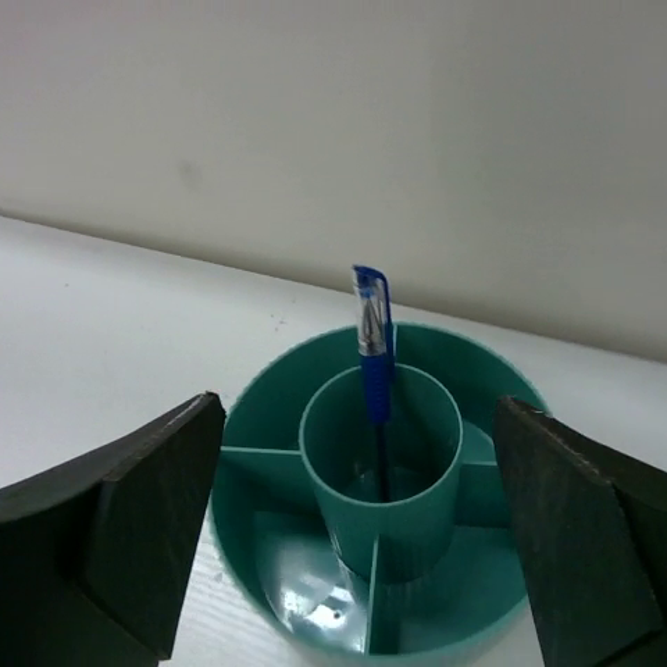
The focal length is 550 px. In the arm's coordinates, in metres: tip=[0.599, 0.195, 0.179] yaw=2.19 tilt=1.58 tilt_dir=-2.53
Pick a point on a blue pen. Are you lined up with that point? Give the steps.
Blue pen: pixel (368, 284)
Where the gripper would land if lowered straight down: (371, 512)
Error right in the picture ≈ 0.004 m
Error up in the picture ≈ 0.067 m
Picture right, in the arm's axes = (cos(yaw), sin(yaw)) = (cos(2.19), sin(2.19)) = (-0.580, 0.814)
Picture up, in the arm's axes = (-sin(yaw), cos(yaw)) = (-0.814, -0.580)
Move = error right × picture right + error up × picture up = 0.004 × (-0.580, 0.814) + 0.067 × (-0.814, -0.580) = (-0.057, -0.036) m
Target = tip + move = (0.599, 0.195) + (-0.057, -0.036) = (0.542, 0.159) m
Distance to move = √((-0.057)² + (-0.036)²) = 0.067 m
Lined up (within 0.02 m)? 0.067 ≥ 0.02, so no
